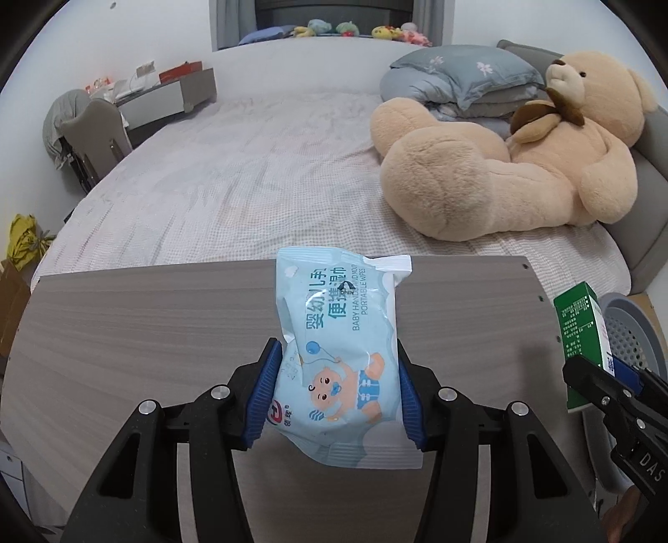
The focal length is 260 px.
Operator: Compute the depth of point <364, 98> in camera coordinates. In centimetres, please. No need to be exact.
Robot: Depth: 114 centimetres.
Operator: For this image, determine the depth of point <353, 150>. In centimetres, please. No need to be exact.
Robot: Roughly 64 centimetres.
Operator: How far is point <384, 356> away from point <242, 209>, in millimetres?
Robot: My estimate is 443 millimetres.
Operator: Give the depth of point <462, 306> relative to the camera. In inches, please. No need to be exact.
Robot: 8 inches from the camera.
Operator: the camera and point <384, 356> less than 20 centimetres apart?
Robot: yes
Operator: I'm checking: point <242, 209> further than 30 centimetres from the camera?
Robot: yes
